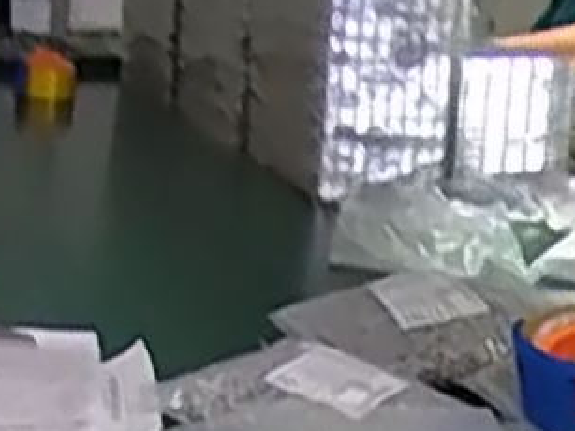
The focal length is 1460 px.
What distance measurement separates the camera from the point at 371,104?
181.8cm

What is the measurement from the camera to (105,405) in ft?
3.207

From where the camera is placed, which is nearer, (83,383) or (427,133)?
(83,383)

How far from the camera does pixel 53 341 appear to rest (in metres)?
1.126

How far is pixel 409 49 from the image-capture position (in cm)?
182.6

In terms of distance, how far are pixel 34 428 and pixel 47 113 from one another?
1.548 m

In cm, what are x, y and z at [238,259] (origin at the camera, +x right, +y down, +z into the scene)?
(-6.5, 5.8, 194.6)

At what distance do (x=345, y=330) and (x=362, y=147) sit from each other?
649 millimetres

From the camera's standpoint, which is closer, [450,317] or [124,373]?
[124,373]

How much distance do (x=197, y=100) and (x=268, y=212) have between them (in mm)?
489

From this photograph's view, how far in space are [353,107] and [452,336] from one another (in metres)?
0.694

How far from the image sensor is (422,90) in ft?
6.042

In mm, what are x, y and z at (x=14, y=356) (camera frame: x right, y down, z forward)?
(-206, 107, 1086)

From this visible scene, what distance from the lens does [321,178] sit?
1.830 meters

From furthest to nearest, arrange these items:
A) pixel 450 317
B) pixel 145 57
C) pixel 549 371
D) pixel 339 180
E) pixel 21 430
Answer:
pixel 145 57 → pixel 339 180 → pixel 450 317 → pixel 549 371 → pixel 21 430

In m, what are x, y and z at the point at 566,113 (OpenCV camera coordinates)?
(0.354, -0.130, 1.930)

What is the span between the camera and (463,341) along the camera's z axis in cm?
115.4

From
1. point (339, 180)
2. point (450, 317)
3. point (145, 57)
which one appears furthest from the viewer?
point (145, 57)

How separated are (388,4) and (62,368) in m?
0.878

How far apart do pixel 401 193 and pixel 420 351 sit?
0.619 meters

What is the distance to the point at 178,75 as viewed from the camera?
2.370 m

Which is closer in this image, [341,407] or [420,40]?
[341,407]

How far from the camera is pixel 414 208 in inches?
67.46
